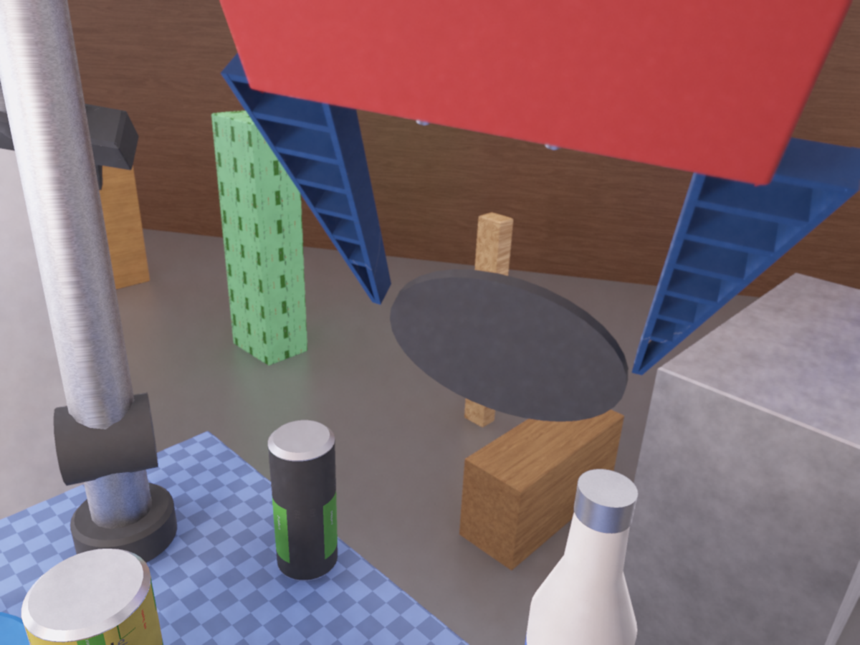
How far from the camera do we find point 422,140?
3.546 metres

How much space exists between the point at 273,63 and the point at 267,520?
1.808ft

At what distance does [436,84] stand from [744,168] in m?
0.071

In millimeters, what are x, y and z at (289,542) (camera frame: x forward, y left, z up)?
(560, 116, -182)

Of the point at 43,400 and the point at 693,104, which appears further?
the point at 43,400

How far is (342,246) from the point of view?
0.841 ft

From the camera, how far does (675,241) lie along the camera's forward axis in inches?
7.46

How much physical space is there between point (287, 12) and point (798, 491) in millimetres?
1239

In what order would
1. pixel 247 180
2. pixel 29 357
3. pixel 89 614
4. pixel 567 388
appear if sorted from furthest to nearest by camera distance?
pixel 247 180 > pixel 29 357 > pixel 89 614 > pixel 567 388

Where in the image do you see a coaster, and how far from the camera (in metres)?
[509, 345], 0.276 metres

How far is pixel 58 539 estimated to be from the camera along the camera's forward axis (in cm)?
61.4

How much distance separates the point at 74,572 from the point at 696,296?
1.392 ft

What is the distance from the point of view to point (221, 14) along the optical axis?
3.498m

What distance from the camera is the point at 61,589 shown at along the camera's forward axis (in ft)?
1.400

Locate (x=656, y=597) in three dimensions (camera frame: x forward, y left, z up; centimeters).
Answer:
(142.4, -47.7, -57.7)

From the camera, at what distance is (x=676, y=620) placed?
4.610ft

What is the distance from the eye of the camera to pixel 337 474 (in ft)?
6.815

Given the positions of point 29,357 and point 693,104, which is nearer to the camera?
point 693,104
